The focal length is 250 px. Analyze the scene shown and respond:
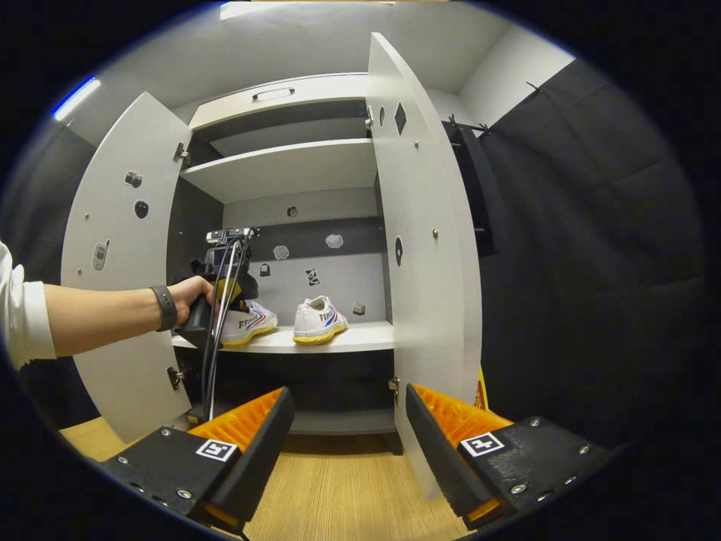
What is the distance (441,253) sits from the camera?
7.11 inches

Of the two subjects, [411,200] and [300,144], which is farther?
[300,144]

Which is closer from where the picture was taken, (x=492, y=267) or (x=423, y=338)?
(x=423, y=338)

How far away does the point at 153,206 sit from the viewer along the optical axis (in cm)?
34.0

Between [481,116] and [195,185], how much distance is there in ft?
6.671

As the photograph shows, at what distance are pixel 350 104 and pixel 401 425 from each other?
79.6 centimetres

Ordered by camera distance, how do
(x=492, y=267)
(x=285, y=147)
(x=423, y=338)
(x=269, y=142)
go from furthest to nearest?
(x=492, y=267)
(x=269, y=142)
(x=285, y=147)
(x=423, y=338)

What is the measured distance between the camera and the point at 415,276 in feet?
0.845

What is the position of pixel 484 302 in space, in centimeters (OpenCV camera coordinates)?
(48.3, 13.6, 83.4)

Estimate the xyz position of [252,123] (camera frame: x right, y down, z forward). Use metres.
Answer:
(-0.287, -0.465, 0.494)

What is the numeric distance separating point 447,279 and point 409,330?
5.61 inches

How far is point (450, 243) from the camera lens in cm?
16.4

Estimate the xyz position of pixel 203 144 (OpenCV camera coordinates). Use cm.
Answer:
(-45.1, -42.7, 49.7)

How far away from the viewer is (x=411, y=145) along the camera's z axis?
21.1 cm

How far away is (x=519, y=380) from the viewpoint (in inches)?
28.34

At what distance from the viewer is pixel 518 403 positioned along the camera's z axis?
0.684 m

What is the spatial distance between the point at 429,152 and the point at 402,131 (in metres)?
0.097

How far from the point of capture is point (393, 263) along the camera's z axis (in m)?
0.365

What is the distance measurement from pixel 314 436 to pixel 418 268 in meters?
0.549

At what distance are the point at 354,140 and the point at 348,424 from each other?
67.0cm

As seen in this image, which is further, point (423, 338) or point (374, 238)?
point (374, 238)

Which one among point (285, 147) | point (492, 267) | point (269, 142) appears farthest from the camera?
point (492, 267)

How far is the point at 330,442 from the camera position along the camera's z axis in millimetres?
437
